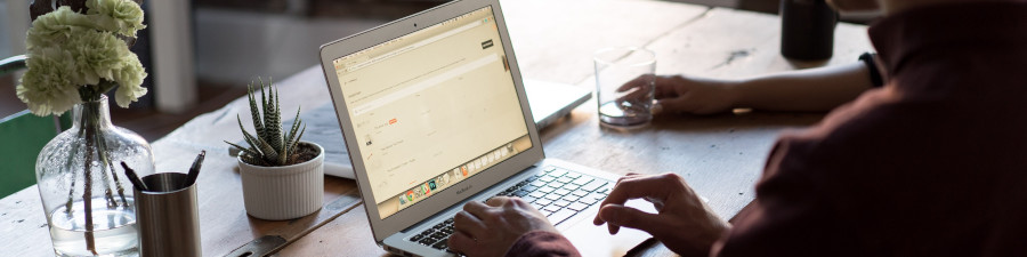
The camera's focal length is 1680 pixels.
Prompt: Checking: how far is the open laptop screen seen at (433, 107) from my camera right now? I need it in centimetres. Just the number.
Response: 200.6

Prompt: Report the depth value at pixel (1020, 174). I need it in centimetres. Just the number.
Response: 147.9

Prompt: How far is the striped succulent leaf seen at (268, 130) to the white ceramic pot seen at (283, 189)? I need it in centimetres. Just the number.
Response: 7.1

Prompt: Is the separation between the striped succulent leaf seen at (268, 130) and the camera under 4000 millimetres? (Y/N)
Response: Y

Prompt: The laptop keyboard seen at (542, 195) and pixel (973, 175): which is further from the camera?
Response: laptop keyboard seen at (542, 195)

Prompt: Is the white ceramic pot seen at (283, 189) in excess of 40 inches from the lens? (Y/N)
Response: Y

